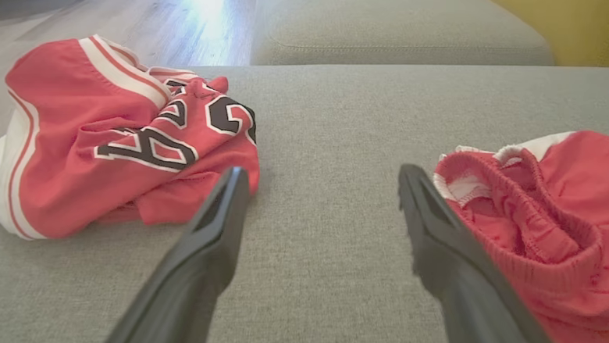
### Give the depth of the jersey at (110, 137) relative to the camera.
It's 23.4cm away.

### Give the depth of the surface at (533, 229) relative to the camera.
It's 20.4cm away.

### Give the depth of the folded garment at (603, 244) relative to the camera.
It's 19.3cm away.

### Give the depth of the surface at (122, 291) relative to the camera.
It's 22.4cm away.

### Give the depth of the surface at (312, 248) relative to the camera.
It's 24.2cm away.

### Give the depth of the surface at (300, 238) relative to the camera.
It's 24.8cm away.

